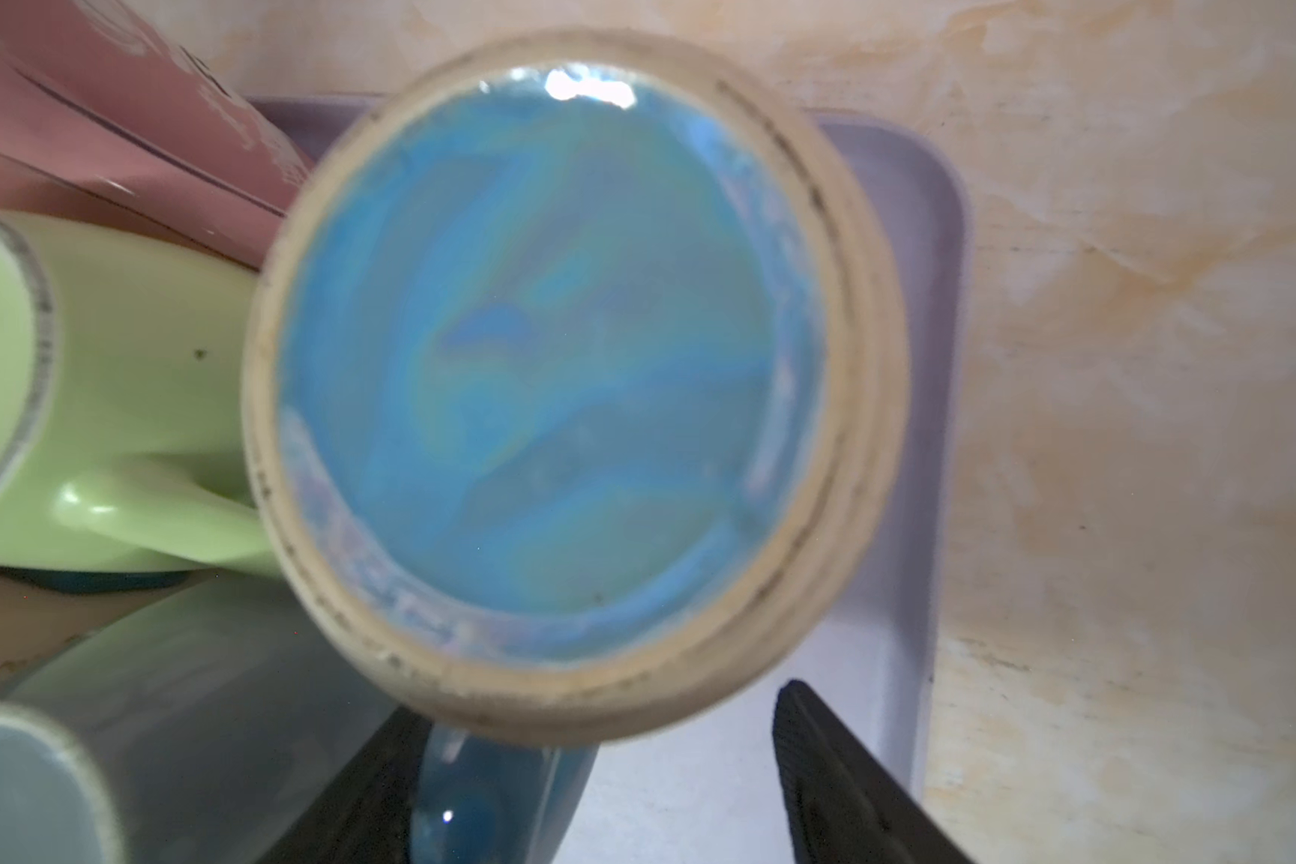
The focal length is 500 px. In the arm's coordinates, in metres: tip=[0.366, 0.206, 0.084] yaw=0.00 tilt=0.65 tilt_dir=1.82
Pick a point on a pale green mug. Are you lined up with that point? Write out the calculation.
Pale green mug: at (75, 329)
Where the gripper would land, going straight down: (651, 636)
Error right in the image ≈ -0.088 m
Error up in the image ≈ 0.063 m
Image right, in the arm's axes = (cos(yaw), sin(yaw)) = (cos(0.00), sin(0.00)) = (1.000, 0.000)
Image up, in the arm's axes = (-sin(yaw), cos(yaw)) = (0.000, 1.000)
Move = error right × image right + error up × image up = -0.088 × (1.000, 0.000) + 0.063 × (0.000, 1.000) = (-0.088, 0.063) m
Target = tip + move = (0.366, 0.206) + (-0.088, 0.063) = (0.278, 0.269) m
Distance to move = √((-0.088)² + 0.063²) = 0.108 m
Lined up (within 0.02 m)? 0.108 ≥ 0.02, so no
